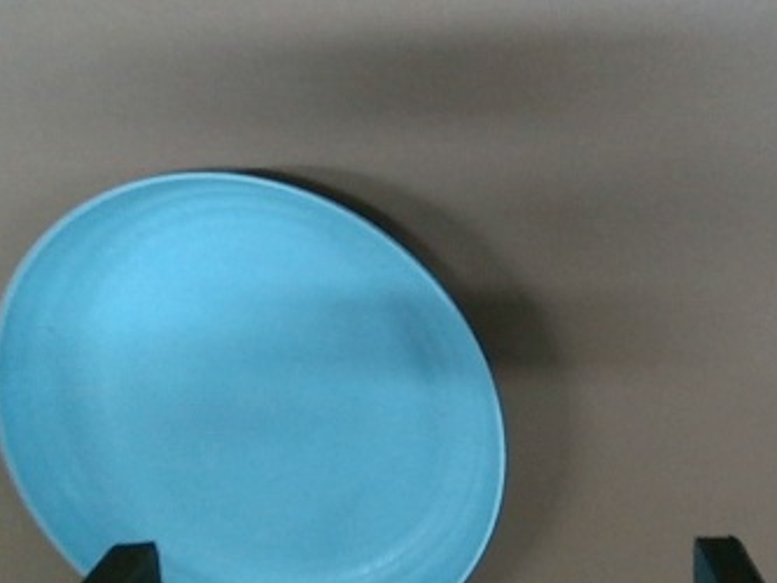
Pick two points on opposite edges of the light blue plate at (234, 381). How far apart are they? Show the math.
Real size ≈ 20.7 cm
Edge pixels: (23, 261), (474, 565)
Size in pixels = √((474 − 23)² + (565 − 261)²) = 544 px
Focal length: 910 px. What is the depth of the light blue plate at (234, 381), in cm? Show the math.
Depth = focal length × real size ÷ size in pixels = 910 × 20.7 ÷ 544 = 34.6 cm
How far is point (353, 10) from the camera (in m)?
0.308
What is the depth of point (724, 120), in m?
0.298
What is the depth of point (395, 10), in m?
0.305
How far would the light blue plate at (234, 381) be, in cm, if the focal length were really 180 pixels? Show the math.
Depth = focal length × real size ÷ size in pixels = 180 × 20.7 ÷ 544 = 6.8 cm
